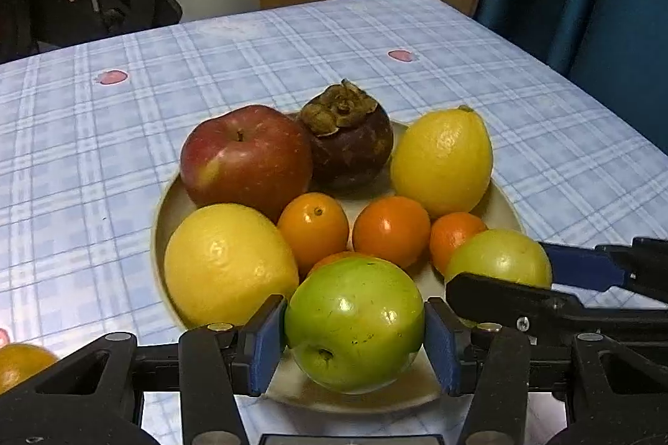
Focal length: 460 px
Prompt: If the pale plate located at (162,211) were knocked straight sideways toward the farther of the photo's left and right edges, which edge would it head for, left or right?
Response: right

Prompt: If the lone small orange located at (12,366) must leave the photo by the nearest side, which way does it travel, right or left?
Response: left

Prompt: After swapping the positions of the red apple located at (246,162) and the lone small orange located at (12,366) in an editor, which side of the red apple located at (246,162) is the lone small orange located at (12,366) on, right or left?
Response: right

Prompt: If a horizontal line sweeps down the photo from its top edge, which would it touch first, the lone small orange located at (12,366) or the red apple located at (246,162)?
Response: the red apple

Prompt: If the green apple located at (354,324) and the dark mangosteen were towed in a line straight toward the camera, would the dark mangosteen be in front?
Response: no

